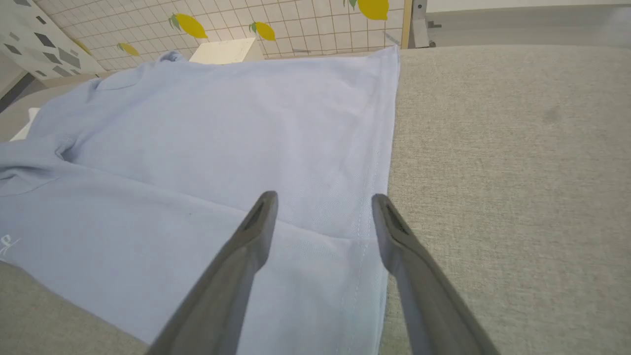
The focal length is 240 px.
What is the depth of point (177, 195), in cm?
20.3
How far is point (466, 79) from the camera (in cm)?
22.7
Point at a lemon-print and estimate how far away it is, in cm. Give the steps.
Location: (180, 20)
Edge pixels: (170, 17), (205, 32)
Apparent size = √((205 - 170)² + (32 - 17)²) = 38 px
True size ≈ 12.0 cm
Distance = focal length · true size / apparent size = 240 · 12.0 / 38 = 75.8 cm
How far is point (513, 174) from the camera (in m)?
0.17
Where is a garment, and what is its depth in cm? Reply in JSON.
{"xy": [150, 157], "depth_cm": 23.9}
